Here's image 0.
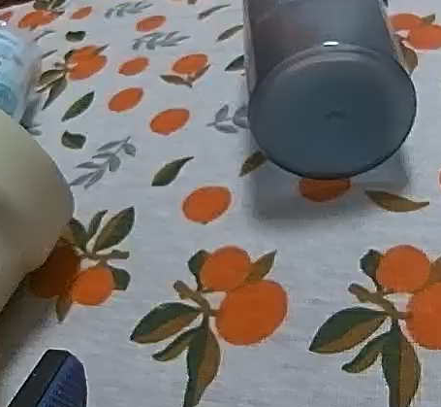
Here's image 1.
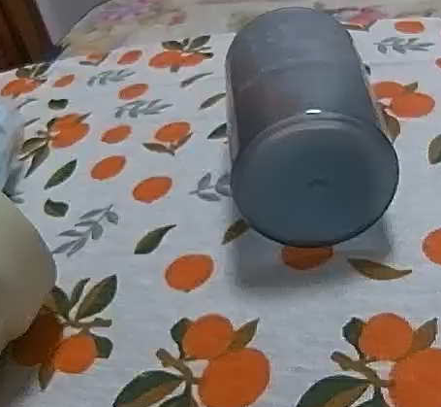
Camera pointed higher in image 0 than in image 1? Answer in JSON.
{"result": "no"}

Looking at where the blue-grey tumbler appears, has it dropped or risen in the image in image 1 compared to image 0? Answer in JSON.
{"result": "dropped"}

